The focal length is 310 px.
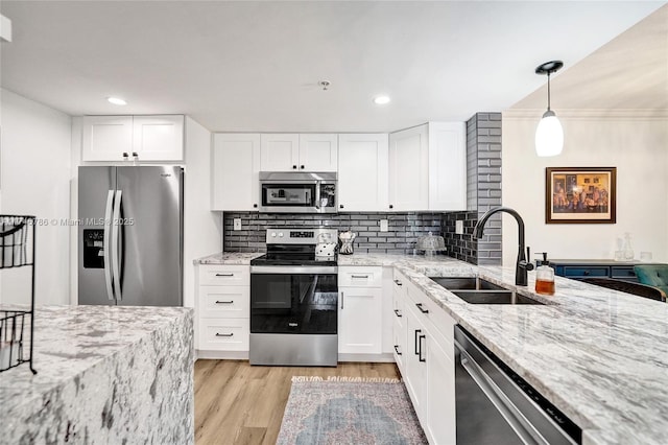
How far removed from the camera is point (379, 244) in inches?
137

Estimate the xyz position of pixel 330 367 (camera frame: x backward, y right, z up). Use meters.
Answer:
(-2.78, -0.03, -1.29)

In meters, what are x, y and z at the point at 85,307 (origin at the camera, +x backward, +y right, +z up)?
(-1.24, -0.99, -0.34)

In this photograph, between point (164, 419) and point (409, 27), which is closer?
point (164, 419)

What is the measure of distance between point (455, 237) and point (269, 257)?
1.87 m

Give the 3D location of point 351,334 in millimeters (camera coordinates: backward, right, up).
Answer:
(-2840, 157, -1022)

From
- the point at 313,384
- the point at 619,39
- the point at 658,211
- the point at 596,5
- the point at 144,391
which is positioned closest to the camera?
the point at 144,391

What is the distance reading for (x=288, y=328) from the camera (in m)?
2.80

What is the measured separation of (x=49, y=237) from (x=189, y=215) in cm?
107

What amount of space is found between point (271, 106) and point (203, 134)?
3.13ft

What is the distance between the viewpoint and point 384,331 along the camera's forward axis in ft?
9.28

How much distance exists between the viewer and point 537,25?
1454 mm

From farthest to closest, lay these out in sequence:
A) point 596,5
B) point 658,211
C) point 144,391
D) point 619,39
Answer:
1. point 658,211
2. point 619,39
3. point 596,5
4. point 144,391

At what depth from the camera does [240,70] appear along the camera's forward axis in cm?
190

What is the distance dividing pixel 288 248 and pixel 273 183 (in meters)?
0.73

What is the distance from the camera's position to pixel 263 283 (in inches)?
111

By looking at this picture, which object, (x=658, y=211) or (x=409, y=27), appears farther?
(x=658, y=211)

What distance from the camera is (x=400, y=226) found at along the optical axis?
3.47 m

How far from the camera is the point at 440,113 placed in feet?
8.63

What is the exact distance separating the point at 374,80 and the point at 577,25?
41.2 inches

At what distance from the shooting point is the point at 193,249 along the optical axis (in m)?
2.82

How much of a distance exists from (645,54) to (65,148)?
435 centimetres

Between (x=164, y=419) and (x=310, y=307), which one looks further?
(x=310, y=307)
